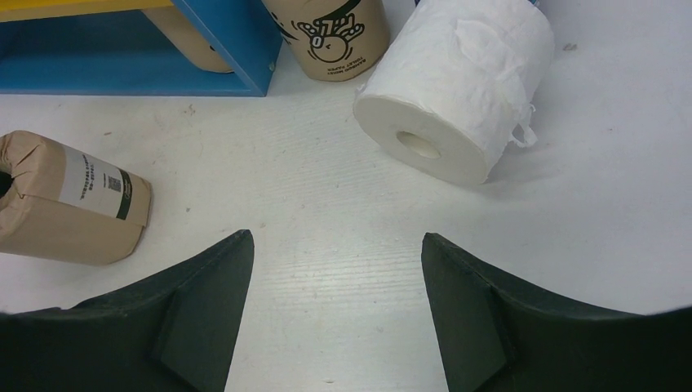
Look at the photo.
Input: how far is the white roll near 443,105 off the gripper centerline, left or right?
A) 6.2 centimetres to the left
B) 6.2 centimetres to the right
Output: B
Input: The printed tan roll near 75,200 is to the right of the end effector, true?
A) No
B) Yes
Output: A
Input: How far ahead of your fingertips is the white roll near 443,105, counting only the way the gripper faces?
A) 9.3 centimetres
B) 16.3 centimetres
Output: A
